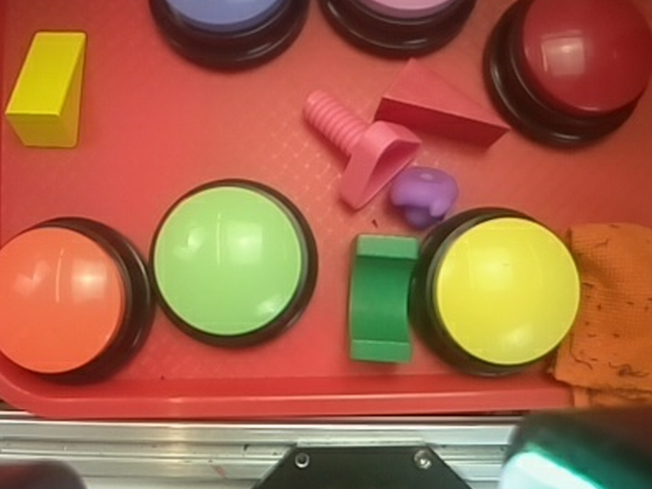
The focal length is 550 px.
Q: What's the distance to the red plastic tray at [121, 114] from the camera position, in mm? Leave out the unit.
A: 297
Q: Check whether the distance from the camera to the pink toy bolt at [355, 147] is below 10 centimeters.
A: No.
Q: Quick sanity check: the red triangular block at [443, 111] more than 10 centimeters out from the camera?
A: Yes.
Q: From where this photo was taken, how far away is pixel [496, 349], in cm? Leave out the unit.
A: 25.7
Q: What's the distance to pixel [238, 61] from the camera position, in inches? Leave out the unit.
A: 11.7
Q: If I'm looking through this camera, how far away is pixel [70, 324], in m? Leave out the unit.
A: 0.243
